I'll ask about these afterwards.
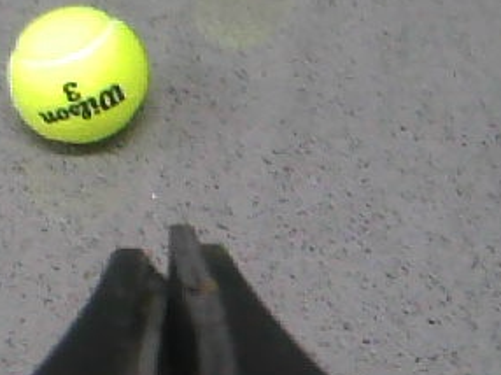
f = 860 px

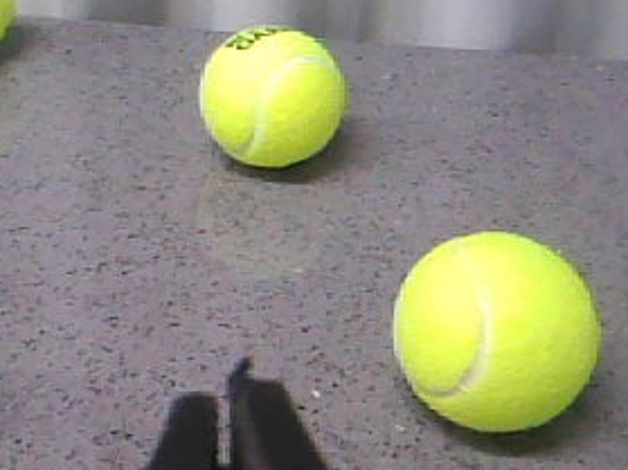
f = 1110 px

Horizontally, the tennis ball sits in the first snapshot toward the left.
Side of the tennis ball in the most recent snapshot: right.
